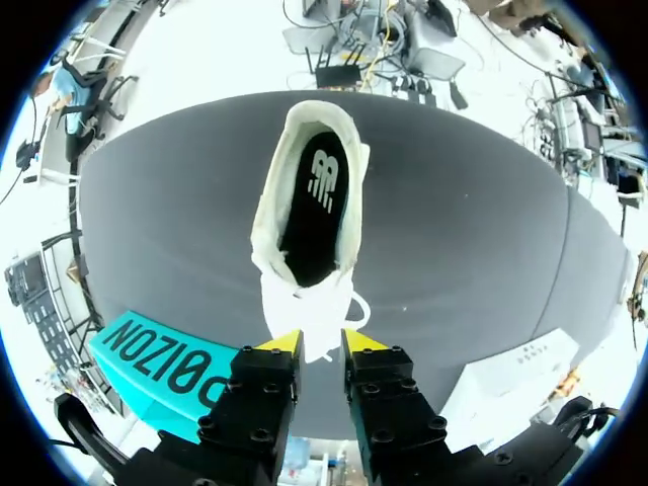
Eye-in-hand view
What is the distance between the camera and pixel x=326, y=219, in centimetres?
Roughly 21.5 centimetres from the viewpoint.
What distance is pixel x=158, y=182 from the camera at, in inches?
I'd estimate 10.1 inches.
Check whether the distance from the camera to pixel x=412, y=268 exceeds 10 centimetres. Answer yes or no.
Yes
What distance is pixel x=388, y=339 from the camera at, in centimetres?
Depth: 29.1 centimetres.
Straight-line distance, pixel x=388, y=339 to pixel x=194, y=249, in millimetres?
Best guess: 320 millimetres.
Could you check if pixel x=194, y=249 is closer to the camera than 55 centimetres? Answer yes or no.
Yes
